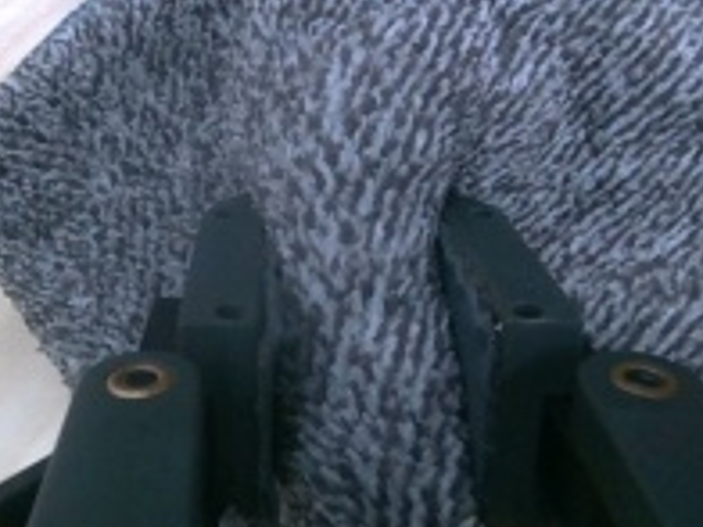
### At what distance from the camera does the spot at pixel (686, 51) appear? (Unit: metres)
0.094 metres

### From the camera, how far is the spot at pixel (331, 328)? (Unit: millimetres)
79 millimetres

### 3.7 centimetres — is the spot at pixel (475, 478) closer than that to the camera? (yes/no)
no

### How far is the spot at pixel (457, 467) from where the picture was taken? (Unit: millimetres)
78 millimetres

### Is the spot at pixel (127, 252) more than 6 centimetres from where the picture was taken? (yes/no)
yes

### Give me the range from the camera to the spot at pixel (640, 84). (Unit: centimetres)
9.5 centimetres

